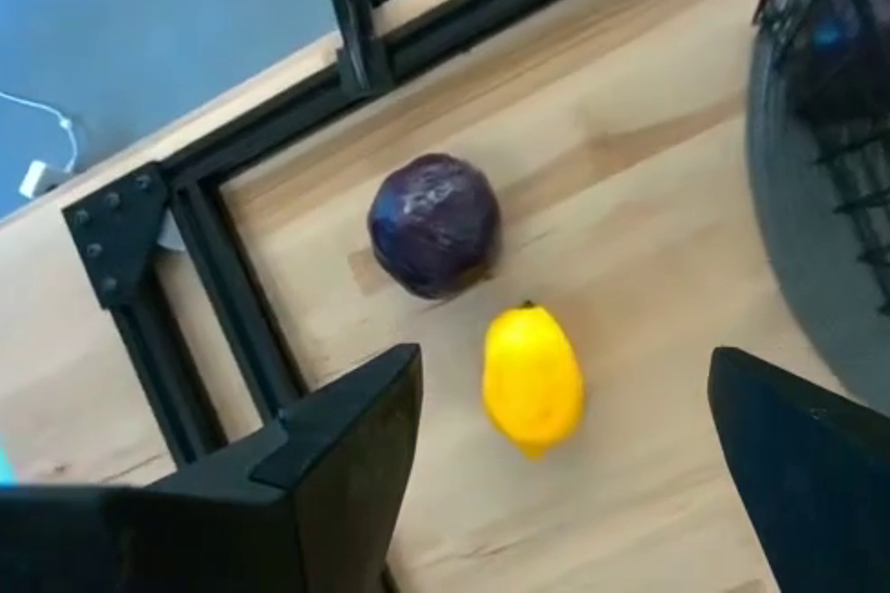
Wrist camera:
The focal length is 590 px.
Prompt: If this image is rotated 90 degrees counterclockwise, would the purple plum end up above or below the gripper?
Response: Below.

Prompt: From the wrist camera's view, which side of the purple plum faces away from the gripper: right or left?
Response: Left.

